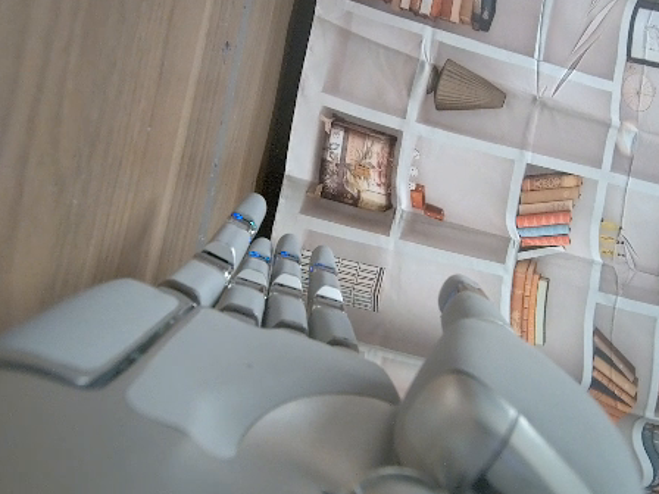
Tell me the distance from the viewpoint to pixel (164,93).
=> Around 19.8 cm
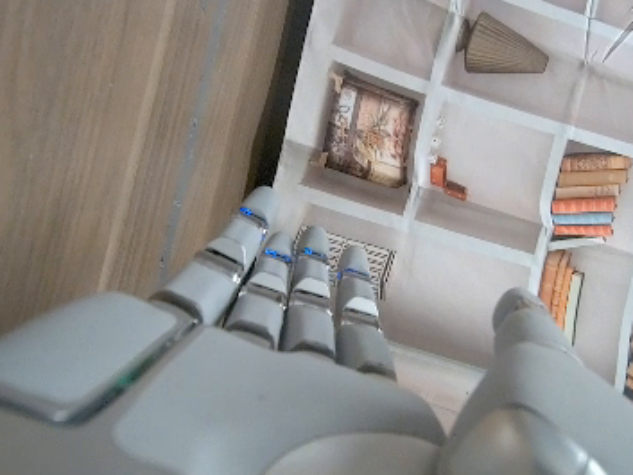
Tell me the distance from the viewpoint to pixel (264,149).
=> Around 58.0 cm
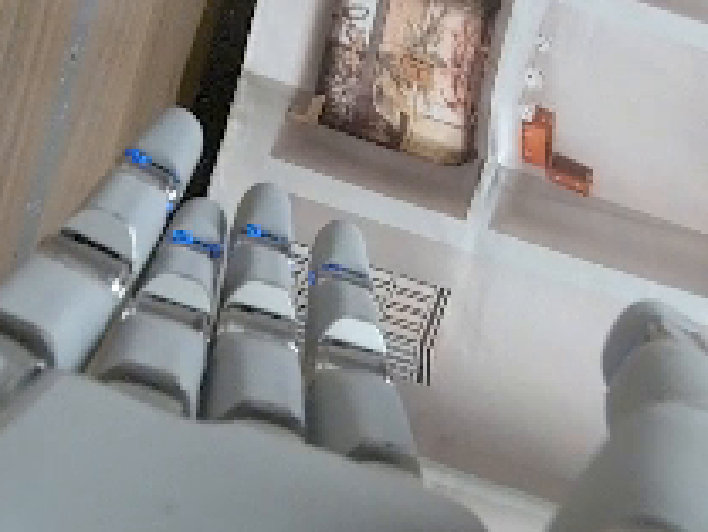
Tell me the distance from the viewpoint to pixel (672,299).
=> Around 54.2 cm
